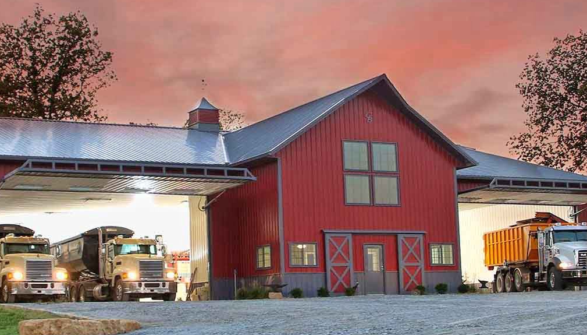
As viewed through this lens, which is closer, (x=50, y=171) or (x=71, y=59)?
(x=50, y=171)

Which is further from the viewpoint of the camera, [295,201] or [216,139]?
[216,139]

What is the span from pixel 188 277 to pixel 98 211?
480 centimetres

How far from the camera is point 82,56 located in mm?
67525

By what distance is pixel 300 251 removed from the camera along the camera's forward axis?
126 feet

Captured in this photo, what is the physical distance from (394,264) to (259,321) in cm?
1792

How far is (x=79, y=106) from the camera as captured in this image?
66.4 metres

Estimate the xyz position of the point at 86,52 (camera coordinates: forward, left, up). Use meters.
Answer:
(67.64, 13.66, 7.58)

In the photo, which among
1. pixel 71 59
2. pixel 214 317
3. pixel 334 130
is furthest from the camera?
pixel 71 59

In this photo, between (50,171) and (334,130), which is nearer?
(50,171)

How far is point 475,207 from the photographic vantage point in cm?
4902

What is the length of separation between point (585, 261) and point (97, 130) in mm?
20472

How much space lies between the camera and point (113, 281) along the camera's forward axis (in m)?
36.9

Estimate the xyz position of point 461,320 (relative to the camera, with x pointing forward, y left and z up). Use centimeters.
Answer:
(2204, -358, -325)

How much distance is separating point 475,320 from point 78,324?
824 cm

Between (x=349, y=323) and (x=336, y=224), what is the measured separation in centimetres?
1757

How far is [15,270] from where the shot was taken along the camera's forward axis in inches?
1364

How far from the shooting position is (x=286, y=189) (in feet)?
127

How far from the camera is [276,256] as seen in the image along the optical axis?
126ft

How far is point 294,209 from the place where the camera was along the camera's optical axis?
38.6 metres

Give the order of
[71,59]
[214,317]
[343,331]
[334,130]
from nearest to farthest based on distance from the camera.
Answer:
[343,331]
[214,317]
[334,130]
[71,59]

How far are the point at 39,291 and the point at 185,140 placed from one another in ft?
37.8

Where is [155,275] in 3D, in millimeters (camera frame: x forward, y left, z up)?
(36683, 4933, -3832)
